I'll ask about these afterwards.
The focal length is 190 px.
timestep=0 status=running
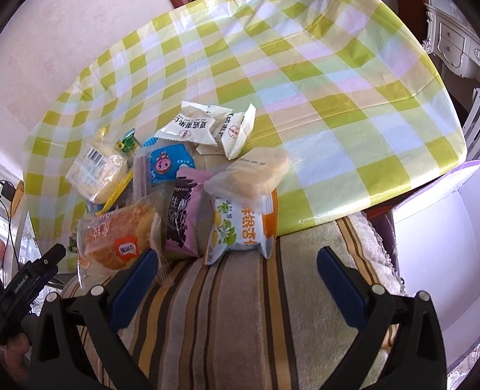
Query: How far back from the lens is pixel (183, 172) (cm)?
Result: About 17.5 cm
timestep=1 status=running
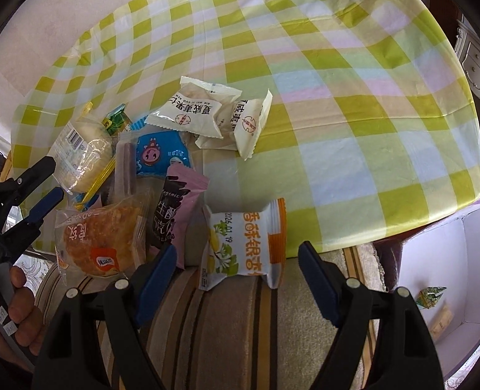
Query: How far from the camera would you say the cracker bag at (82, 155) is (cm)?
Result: About 12.5 cm
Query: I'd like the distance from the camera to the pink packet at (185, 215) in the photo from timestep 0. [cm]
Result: About 16.5 cm
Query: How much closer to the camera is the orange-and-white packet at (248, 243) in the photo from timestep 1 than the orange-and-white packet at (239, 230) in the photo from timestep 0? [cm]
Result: 2.4 cm
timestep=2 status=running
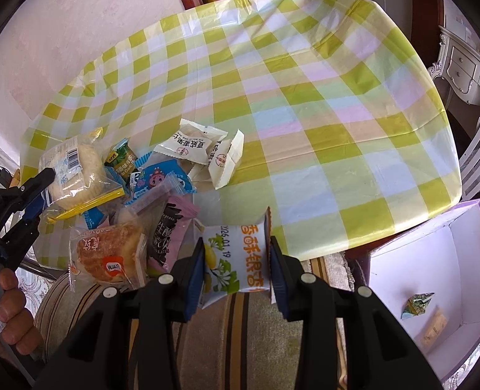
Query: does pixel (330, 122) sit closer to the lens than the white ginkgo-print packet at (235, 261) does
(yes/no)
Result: No
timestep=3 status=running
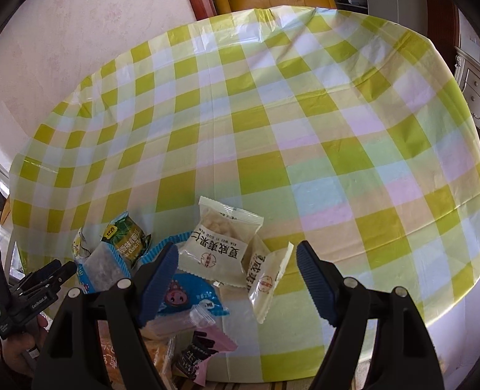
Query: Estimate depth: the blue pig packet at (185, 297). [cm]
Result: About 13.2 cm
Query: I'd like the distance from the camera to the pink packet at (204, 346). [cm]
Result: About 11.0 cm
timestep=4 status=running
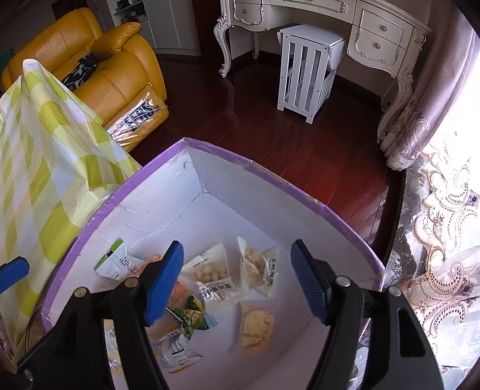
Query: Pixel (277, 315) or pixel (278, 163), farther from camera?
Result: Pixel (278, 163)
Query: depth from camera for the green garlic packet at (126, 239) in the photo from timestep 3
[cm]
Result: About 18.6 cm
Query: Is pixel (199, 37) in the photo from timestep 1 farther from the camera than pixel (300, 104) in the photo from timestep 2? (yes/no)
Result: Yes
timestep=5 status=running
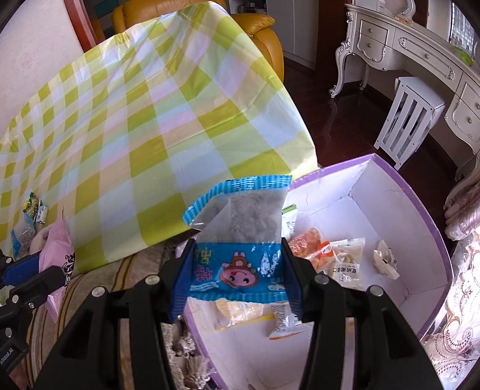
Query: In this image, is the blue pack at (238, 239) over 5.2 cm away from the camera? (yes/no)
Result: Yes
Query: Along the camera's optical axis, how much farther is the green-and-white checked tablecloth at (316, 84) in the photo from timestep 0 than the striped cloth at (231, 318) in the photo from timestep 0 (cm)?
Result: About 12.7 cm
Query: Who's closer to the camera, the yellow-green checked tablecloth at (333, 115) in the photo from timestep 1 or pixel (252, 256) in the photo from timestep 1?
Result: Pixel (252, 256) in the photo from timestep 1
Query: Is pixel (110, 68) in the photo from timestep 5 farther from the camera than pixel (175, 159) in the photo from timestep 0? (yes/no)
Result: Yes
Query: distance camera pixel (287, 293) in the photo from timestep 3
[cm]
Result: About 15.1 cm
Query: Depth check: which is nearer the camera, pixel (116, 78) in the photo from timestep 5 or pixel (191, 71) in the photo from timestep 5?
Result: Pixel (191, 71) in the photo from timestep 5
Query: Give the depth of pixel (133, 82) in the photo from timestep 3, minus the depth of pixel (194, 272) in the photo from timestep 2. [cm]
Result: 29.9 cm
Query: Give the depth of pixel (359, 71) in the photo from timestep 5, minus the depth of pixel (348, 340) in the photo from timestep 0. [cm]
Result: 108.5 cm
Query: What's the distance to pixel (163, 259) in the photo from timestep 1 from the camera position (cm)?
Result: About 9.0 cm
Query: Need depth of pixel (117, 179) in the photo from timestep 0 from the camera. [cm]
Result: About 17.8 cm
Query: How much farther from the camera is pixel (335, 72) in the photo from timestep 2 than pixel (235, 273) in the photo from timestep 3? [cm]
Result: 12.1 cm
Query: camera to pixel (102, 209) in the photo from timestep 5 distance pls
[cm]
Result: About 19.9 cm
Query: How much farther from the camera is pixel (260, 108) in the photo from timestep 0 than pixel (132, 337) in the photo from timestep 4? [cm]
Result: 18.9 cm
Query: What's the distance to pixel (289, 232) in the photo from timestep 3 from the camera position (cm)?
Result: About 18.1 cm
